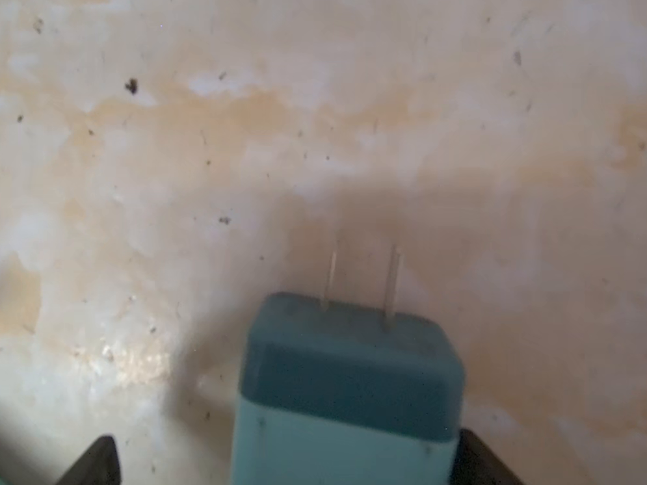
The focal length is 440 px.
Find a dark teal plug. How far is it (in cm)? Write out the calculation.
Position in the image: (343, 441)
Edge pixels: (235, 419), (452, 464)
Size in the image = sqrt((452 - 235)^2 + (464 - 419)^2) = 222 px
Real size: about 4.0 cm
Distance from the camera = focal length * real size / size in the image = 440 * 4.0 / 222 = 7.9 cm
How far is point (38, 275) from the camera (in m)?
0.115
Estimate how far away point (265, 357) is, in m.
0.081
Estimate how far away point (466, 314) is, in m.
0.101
